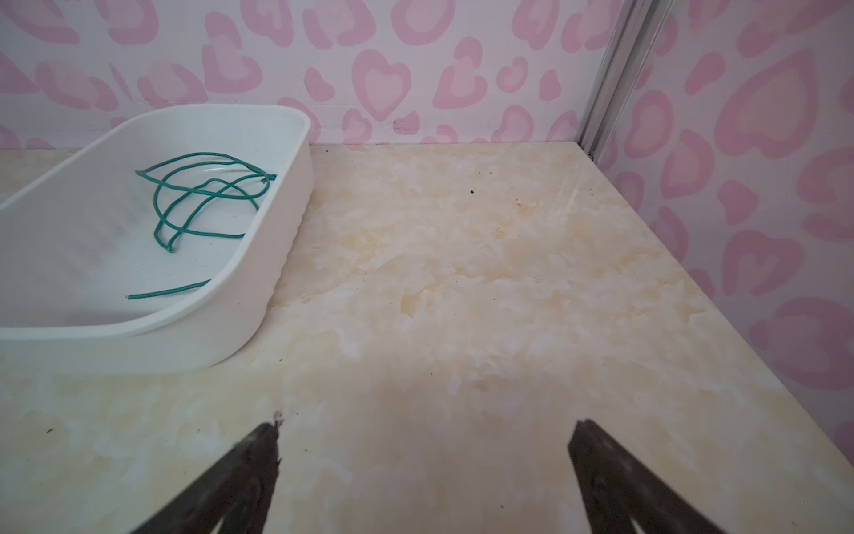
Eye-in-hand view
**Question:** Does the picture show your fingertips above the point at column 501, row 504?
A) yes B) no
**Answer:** A

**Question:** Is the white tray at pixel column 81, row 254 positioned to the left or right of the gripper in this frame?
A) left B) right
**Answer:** A

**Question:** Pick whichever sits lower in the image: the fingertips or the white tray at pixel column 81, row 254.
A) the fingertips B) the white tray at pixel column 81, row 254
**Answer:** A

